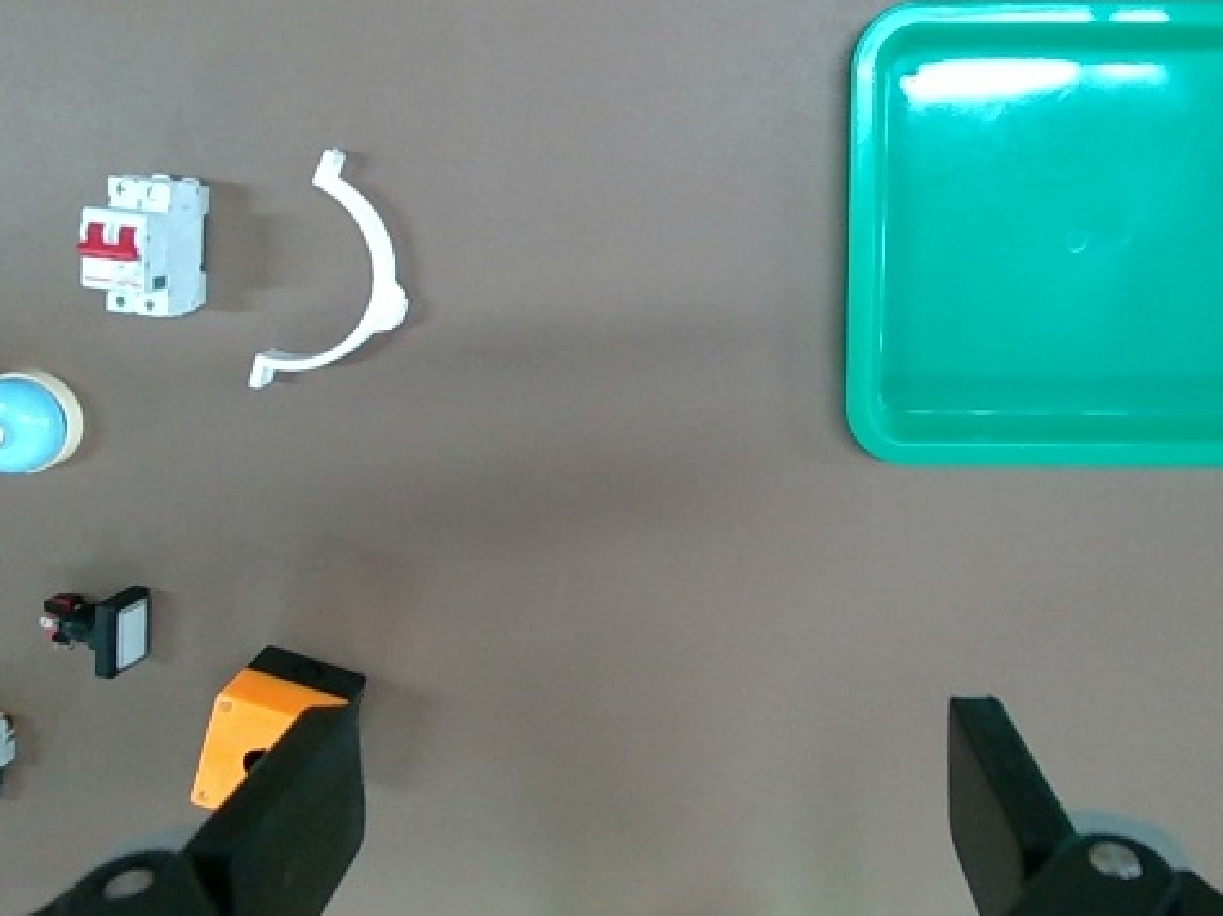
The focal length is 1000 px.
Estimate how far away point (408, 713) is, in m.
0.66
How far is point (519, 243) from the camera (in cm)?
60.0
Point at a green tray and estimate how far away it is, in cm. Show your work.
Pixel: (1141, 223)
Opposite edges: (1153, 3), (1153, 463)
Span in pixels = 463 - 3 = 460 px
True span ≈ 26.0 cm
Depth = focal length · true span / span in pixels = 1000 · 26.0 / 460 = 56.5 cm
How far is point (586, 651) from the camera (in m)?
0.65
